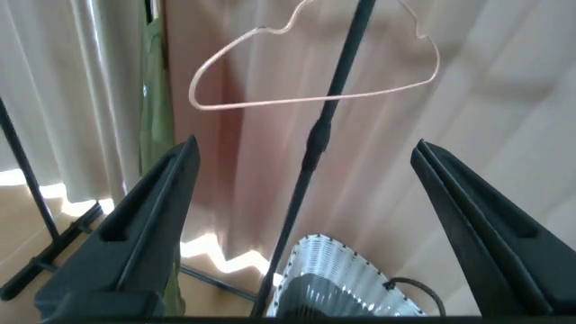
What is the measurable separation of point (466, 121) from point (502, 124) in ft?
0.240

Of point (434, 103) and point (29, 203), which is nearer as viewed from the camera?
point (434, 103)

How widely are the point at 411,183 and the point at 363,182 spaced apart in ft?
0.410

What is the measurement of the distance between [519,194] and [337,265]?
0.495 m

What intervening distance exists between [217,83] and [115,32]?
0.794 feet

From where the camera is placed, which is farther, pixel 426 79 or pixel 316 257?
pixel 316 257

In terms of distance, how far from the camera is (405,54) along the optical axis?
57.2 centimetres

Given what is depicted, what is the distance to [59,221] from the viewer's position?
1054mm

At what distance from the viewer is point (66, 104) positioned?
79.3cm

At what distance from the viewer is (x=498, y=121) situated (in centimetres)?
62.6

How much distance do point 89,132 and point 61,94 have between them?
12.7cm

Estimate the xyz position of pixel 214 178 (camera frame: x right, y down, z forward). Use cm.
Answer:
(-22.8, 5.2, 93.1)

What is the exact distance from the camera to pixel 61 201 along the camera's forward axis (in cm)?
110.8

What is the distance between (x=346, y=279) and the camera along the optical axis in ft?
2.661

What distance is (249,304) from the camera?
1.014 metres

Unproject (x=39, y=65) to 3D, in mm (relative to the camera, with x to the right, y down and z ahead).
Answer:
(-625, -245, 727)

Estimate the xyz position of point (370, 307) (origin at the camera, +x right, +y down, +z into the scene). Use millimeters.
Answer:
(226, 391, 783)

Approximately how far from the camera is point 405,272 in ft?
3.368

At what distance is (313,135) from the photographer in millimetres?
488

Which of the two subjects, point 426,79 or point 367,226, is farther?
point 367,226

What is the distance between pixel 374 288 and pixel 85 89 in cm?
90.7
